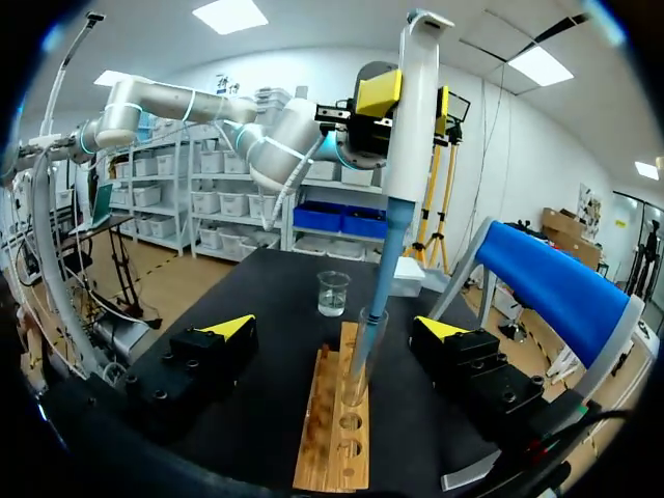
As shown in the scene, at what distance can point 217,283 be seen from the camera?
0.507 m

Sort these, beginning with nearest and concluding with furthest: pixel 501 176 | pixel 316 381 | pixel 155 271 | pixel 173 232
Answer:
pixel 316 381, pixel 155 271, pixel 501 176, pixel 173 232

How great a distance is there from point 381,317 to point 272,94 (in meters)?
2.066

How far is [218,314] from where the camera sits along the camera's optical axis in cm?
39.8

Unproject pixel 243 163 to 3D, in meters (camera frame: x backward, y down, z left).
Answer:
(-1.831, -0.741, 0.875)

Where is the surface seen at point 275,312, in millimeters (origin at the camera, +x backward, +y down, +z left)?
(-443, 152, 132)

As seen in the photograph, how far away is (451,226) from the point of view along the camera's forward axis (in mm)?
2322

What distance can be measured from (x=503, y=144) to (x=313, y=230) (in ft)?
8.346

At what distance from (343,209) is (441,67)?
2133mm

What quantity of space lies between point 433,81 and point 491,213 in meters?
2.849

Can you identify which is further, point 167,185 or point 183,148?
point 167,185

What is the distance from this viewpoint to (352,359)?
16.1 centimetres

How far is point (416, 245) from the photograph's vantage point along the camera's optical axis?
1738mm

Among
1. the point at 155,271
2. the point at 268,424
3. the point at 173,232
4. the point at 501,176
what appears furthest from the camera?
the point at 173,232

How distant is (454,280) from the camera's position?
0.325m

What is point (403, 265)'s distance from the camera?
594 mm

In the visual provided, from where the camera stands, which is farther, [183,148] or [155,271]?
[183,148]

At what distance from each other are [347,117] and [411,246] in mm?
1753

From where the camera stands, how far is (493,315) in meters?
1.690

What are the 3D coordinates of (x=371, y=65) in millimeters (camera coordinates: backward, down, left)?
(-175, -188, -38)

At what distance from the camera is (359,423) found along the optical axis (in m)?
0.162

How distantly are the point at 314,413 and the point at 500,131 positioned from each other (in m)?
3.107
